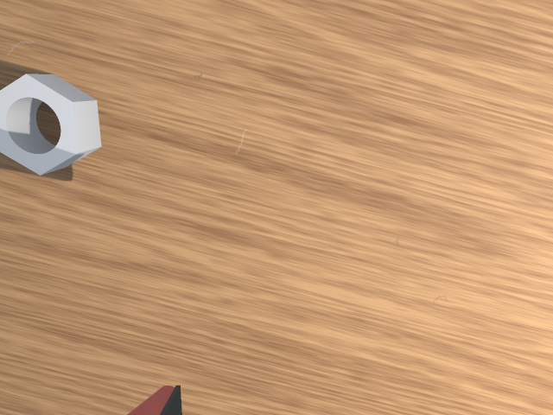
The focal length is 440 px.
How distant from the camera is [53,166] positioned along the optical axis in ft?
0.678

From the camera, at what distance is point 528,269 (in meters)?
0.212

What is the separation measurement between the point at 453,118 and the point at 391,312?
104mm

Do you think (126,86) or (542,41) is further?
(126,86)

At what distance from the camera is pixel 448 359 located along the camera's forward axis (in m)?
0.231

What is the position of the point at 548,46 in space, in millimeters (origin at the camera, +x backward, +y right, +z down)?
(-183, 119, -71)

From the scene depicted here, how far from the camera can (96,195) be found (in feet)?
0.756

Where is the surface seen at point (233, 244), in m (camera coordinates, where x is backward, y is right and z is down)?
(-0.228, -0.022, 0.019)

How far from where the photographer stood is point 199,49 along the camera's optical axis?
20.4 centimetres

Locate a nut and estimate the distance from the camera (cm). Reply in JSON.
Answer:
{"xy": [24, 129], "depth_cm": 21.5}

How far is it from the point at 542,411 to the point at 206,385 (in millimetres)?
189

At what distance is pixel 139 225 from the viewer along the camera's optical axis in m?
0.232

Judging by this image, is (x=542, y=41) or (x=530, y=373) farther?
(x=530, y=373)

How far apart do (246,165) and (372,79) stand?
0.237ft

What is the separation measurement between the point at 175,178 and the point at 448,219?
13.7 cm

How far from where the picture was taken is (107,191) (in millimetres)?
229

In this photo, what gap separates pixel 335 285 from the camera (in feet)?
0.746
